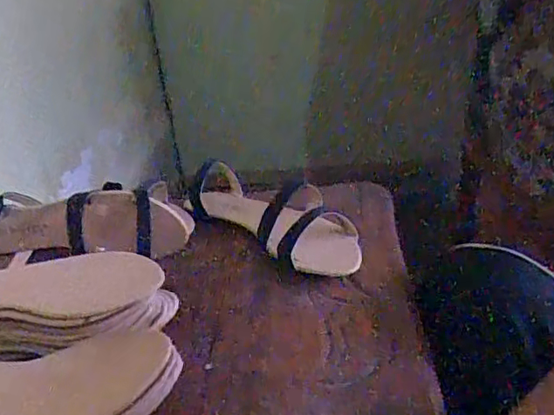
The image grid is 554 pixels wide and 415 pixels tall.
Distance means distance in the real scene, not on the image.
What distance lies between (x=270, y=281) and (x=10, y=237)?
27.3 cm

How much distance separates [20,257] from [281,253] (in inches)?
10.79

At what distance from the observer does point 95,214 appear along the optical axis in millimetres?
511

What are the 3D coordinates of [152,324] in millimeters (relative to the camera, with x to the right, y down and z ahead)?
(-100, 94, 426)

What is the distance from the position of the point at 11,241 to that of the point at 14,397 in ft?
0.708

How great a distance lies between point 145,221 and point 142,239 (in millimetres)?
20

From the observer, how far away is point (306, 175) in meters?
0.534

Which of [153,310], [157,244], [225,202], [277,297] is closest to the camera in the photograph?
[153,310]

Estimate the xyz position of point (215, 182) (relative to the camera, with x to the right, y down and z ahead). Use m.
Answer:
(-0.070, -0.029, 0.611)

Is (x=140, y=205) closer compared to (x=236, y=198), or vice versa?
(x=140, y=205)

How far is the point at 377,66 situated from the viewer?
40.3 cm

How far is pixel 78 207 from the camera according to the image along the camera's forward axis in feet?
1.671

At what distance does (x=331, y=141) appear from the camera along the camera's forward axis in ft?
1.683

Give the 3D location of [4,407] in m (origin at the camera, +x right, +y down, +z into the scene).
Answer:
(-0.187, 0.138, 0.359)

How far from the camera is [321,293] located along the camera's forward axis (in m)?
0.479

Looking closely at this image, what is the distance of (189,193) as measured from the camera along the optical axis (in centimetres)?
62.0

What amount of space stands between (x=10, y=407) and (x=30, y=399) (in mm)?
13

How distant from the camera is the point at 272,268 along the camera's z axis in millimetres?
494

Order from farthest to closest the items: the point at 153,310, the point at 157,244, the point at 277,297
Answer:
the point at 157,244 → the point at 277,297 → the point at 153,310

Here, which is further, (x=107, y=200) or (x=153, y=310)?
(x=107, y=200)

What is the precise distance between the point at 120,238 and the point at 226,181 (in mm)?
141

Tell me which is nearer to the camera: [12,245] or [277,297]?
[277,297]

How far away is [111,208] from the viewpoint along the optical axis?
509mm
